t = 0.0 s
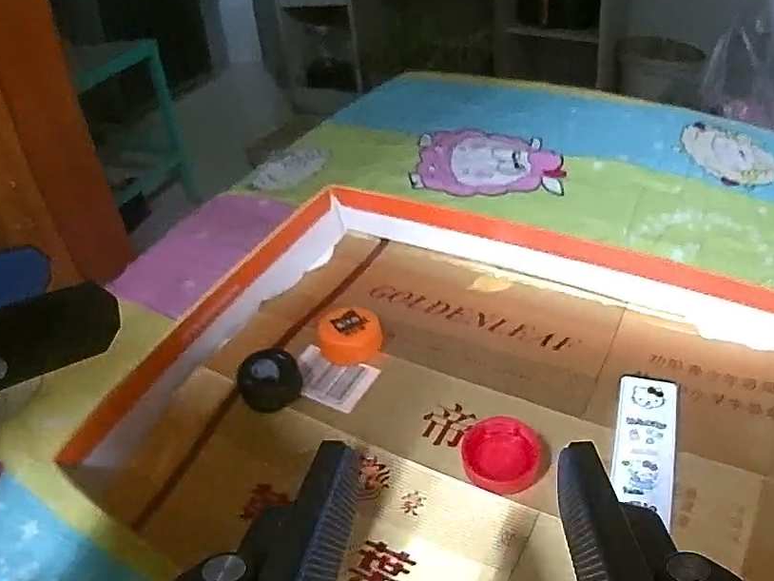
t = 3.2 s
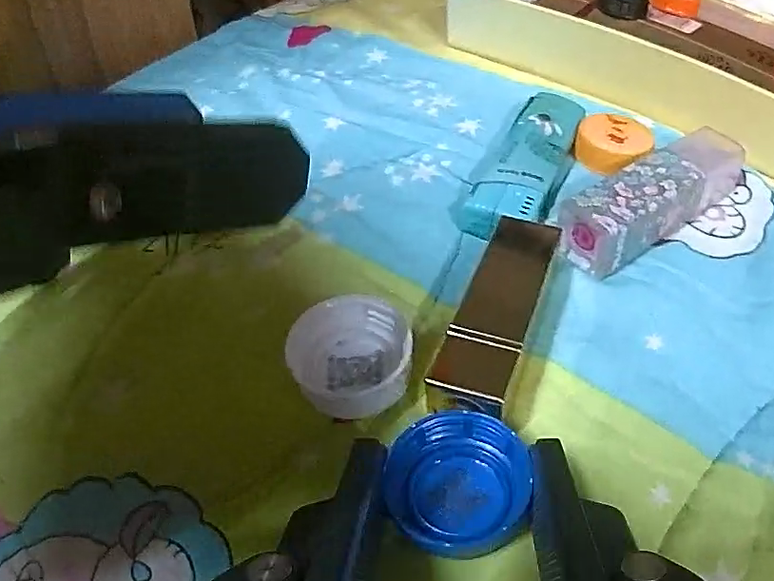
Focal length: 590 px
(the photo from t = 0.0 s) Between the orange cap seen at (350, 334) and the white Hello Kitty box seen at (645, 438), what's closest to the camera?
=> white Hello Kitty box
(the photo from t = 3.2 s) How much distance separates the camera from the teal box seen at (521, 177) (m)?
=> 0.185
